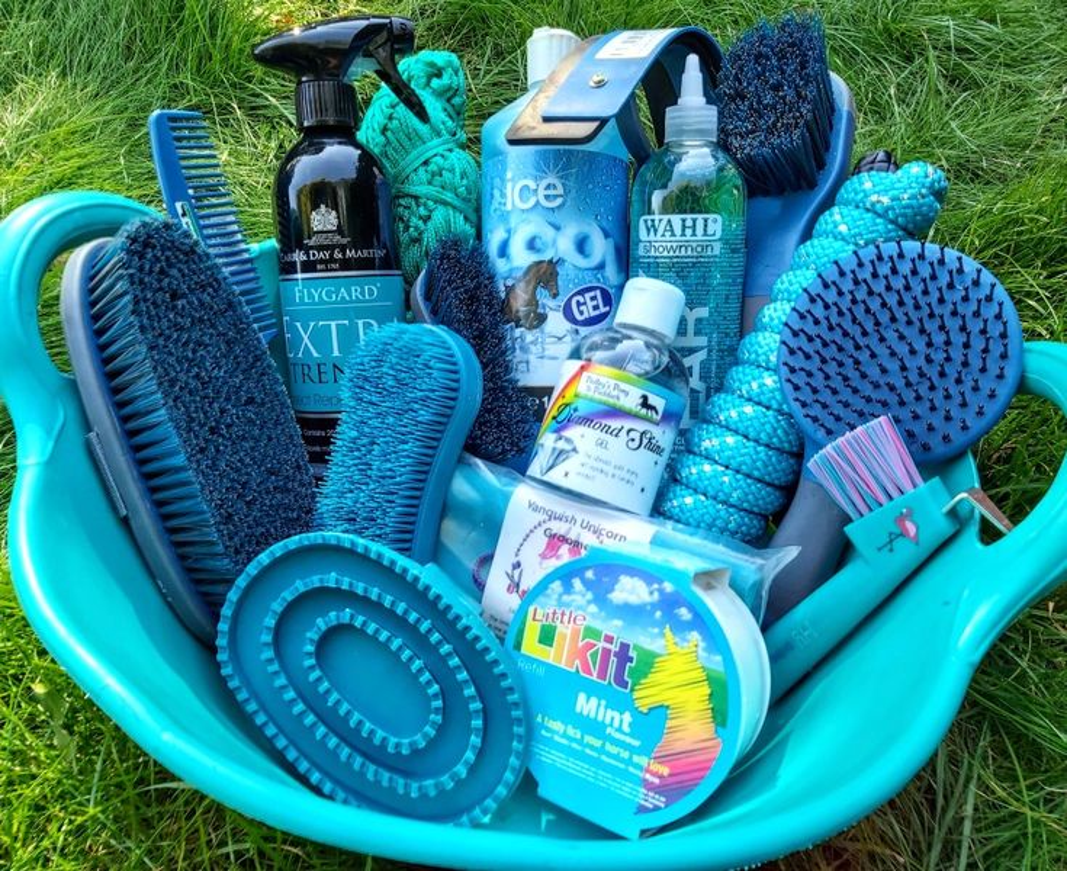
Can you tell if the small clear bottle at (x=694, y=235) is closer to the camera than the blue scrubbing brush at (x=182, y=411)? no
Can you tell if the black spray bottle at (x=336, y=212) is closer to the camera than the spot at pixel (x=177, y=360)? no
Can you tell if the spot at pixel (x=902, y=289) is closer to the camera than the spot at pixel (x=1019, y=693)? yes
distance from camera to the teal braided lead rope at (x=752, y=385)? In inches, please. ~31.3 inches
Is the camera more than 45 inches away from the blue curry comb at (x=893, y=370)? no
Estimate the distance from the camera to the spot at pixel (x=230, y=404). In inches, please. ~30.0 inches
How far from the teal braided lead rope at (x=752, y=385) is the blue curry comb at (x=893, y=370)? In inches, please. ~3.2 inches
